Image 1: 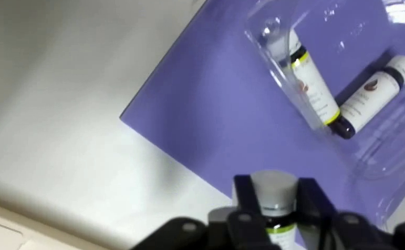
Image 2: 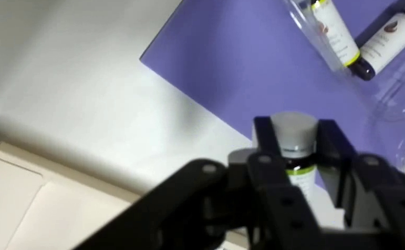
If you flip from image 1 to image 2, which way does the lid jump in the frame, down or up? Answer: up
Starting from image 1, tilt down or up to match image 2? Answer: down
